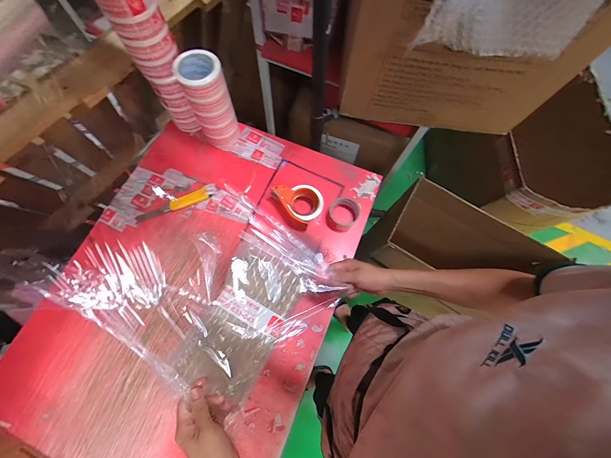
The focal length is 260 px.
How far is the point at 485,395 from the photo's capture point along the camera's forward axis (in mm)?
226

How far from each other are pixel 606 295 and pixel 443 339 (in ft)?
0.490

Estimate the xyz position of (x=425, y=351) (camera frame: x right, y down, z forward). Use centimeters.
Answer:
(14.9, 15.3, 32.1)

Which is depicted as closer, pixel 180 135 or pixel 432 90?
pixel 432 90

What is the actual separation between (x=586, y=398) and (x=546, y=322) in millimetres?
77

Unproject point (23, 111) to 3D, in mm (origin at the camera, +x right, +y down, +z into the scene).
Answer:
(-653, -271, 597)

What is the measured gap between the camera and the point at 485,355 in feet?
0.848

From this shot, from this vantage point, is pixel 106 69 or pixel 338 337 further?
pixel 338 337

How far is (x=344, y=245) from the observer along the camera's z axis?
0.737 meters

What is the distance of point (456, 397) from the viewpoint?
0.812 ft

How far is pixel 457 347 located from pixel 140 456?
726 millimetres

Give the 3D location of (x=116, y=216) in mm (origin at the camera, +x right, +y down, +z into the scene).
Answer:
(-541, -34, 736)

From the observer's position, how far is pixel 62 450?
569 mm

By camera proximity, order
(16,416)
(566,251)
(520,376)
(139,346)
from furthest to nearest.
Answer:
1. (566,251)
2. (16,416)
3. (139,346)
4. (520,376)

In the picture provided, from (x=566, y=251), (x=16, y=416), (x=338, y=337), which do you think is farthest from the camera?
(x=566, y=251)

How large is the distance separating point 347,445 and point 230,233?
21.44 inches

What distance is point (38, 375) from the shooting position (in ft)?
2.008

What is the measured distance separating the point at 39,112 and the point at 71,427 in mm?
735

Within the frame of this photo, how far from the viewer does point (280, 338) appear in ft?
1.802

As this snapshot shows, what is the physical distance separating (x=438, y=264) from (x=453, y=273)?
1.025m

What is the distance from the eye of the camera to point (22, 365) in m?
0.617

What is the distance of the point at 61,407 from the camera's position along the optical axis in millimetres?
590

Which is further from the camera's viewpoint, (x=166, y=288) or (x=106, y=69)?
(x=106, y=69)
